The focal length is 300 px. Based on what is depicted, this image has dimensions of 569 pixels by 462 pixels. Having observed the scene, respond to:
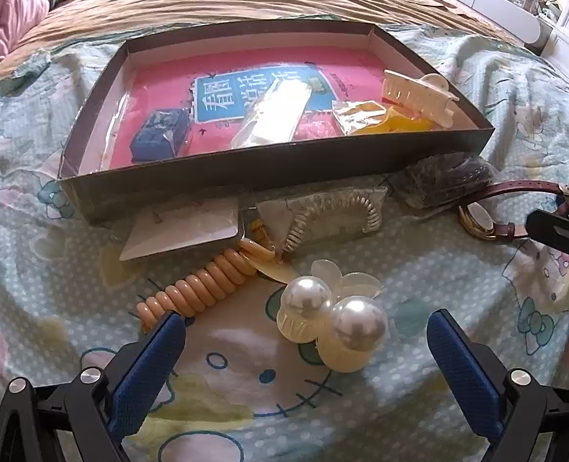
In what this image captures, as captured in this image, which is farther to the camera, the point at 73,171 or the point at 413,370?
the point at 73,171

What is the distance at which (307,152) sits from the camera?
15.6 centimetres

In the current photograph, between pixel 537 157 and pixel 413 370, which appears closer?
pixel 413 370

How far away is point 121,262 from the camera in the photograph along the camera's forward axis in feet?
0.475

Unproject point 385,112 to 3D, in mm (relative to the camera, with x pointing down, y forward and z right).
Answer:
(-91, 208, 76)

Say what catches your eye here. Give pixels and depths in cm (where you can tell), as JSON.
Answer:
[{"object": "blue block", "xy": [162, 137], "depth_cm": 16.6}, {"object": "peach spiral hair tie", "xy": [203, 287]}, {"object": "flat card packet", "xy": [183, 229], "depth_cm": 14.2}, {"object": "long clear packet", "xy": [273, 112]}, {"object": "clear bagged hair comb", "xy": [334, 214]}, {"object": "big shallow cardboard box", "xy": [266, 171], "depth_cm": 16.1}]

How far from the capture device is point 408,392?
0.107 metres

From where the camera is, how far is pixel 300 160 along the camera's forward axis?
16.0cm

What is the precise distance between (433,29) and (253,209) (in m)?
0.510

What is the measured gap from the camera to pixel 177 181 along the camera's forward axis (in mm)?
150

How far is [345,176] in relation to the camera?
182 millimetres

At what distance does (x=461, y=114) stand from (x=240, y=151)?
196 mm

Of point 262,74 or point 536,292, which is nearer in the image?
point 536,292

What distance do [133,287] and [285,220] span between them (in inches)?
3.39

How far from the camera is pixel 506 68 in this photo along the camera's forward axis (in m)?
0.356

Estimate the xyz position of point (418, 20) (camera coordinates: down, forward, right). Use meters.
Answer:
(-0.437, 0.458, 0.266)

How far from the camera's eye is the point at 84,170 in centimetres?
16.3

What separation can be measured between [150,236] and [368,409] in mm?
131
